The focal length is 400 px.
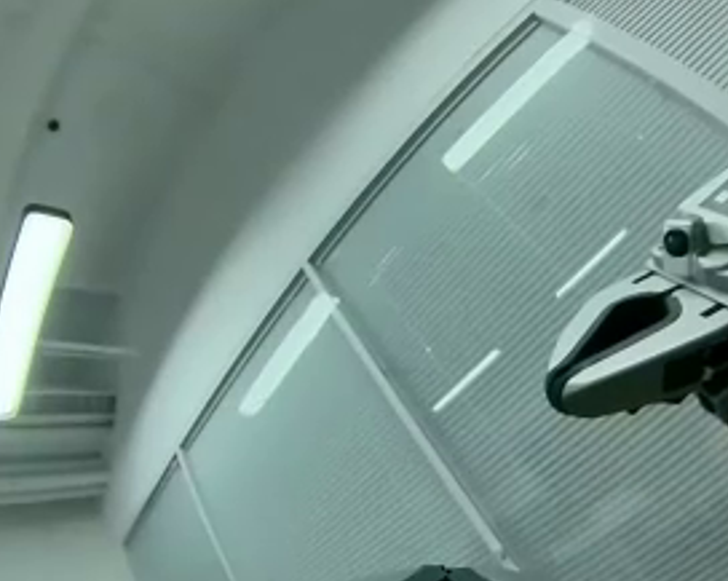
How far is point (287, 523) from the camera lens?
1.425m

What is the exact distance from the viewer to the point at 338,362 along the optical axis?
4.635ft

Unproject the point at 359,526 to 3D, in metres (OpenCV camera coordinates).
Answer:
(-0.035, 0.784, 1.215)

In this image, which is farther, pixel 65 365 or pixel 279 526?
pixel 65 365

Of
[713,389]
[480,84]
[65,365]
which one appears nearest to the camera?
[713,389]

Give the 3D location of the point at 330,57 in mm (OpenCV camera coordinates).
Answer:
(-179, -1094, 1856)

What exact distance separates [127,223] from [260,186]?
4.141ft

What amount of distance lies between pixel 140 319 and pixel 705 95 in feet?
9.728

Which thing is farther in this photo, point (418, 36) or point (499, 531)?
point (418, 36)

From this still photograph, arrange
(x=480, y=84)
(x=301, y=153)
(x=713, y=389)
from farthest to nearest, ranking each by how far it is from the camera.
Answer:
(x=301, y=153) → (x=480, y=84) → (x=713, y=389)

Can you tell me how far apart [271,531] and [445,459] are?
88.8 centimetres

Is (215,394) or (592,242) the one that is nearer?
(592,242)

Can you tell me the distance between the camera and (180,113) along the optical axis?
238.2 cm

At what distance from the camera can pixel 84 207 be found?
2.397 m

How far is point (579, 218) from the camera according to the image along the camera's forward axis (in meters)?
1.001

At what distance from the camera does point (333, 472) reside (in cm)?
133.0

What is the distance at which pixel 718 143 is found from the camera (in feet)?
2.586

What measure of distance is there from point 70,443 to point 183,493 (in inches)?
51.44

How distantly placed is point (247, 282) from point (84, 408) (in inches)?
69.40

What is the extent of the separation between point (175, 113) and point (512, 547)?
9.032ft

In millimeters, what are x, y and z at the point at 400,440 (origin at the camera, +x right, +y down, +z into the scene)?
(104, 462, 1190)

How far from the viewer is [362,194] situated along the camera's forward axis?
146.6cm

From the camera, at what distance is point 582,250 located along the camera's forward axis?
97.9cm
